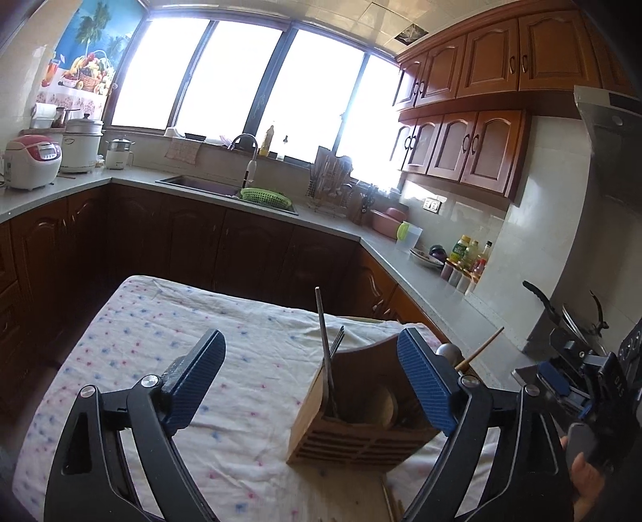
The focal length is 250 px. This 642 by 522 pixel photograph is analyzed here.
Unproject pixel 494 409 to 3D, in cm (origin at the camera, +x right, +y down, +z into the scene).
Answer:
(6.2, 4.8, 5.4)

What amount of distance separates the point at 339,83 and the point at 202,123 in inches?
44.25

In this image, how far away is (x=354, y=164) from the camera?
6.100ft

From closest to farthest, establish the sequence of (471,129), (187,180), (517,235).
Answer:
1. (517,235)
2. (471,129)
3. (187,180)

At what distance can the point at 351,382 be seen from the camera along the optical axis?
0.234 m

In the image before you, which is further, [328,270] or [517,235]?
[328,270]

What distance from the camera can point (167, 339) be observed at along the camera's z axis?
0.341m

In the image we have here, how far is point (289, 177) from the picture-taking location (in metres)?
1.634

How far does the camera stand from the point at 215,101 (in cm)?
150.9

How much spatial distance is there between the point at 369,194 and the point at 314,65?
116.6cm

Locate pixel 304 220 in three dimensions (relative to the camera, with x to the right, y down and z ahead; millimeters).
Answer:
(-22, -218, 1233)

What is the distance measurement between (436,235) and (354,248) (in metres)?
0.618

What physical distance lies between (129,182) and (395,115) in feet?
6.305

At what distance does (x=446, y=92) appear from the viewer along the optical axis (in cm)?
93.0

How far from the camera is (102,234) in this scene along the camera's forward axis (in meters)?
1.022

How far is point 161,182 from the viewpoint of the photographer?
1.088m

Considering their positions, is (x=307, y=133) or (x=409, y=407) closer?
(x=409, y=407)

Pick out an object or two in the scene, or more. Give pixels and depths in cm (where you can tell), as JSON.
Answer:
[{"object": "cloth-covered counter", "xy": [161, 333], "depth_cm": 34.4}, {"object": "sink", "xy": [201, 184]}, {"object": "dark slim handle", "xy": [323, 333]}, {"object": "wooden handle", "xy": [482, 345]}, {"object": "wooden utensil holder", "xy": [361, 425], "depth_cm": 19.0}, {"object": "green basket", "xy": [265, 196], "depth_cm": 125.6}]
